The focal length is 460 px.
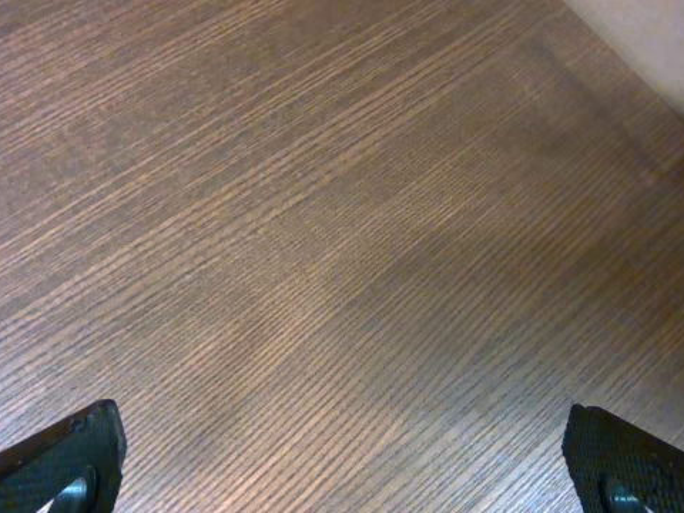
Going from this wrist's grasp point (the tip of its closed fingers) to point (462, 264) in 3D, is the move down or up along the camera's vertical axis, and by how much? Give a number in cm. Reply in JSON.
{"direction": "up", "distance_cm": 3.1}

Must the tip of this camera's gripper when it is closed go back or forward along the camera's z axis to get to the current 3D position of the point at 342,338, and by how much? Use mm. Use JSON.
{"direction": "forward", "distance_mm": 104}

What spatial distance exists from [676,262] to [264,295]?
0.669 feet

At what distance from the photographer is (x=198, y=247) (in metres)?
0.20

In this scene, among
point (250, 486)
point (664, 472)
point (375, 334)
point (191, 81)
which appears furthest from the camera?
point (191, 81)

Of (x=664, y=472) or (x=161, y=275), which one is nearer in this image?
(x=664, y=472)

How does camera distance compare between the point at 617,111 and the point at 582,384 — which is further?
the point at 617,111

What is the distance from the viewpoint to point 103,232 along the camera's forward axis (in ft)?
0.66

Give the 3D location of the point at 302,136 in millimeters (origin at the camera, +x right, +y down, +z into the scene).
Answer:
(-19, -58, 223)

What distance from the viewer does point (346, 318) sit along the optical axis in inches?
7.93

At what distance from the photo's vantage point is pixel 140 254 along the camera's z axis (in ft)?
0.66

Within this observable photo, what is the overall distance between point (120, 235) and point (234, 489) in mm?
115

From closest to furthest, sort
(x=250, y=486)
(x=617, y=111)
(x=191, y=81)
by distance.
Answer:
(x=250, y=486), (x=191, y=81), (x=617, y=111)

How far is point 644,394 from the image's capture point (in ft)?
0.68

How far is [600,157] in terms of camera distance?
0.24 m

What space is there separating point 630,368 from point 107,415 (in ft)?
0.71

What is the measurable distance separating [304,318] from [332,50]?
0.14 m

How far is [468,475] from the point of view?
189 millimetres

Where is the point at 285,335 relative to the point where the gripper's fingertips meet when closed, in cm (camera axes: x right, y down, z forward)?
(-2.6, -0.1, 10.2)

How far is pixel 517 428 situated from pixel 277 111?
0.18 metres

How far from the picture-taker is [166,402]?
0.18 m

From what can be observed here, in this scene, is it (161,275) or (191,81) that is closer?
(161,275)

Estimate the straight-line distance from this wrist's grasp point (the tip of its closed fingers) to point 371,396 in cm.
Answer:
10.2

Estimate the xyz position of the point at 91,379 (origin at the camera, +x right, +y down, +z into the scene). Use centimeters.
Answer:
(-9.8, 4.9, 18.4)

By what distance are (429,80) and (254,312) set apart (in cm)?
14.9

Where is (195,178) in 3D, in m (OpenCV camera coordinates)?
(-0.066, -0.035, 0.211)

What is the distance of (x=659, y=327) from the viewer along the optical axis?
0.21 meters
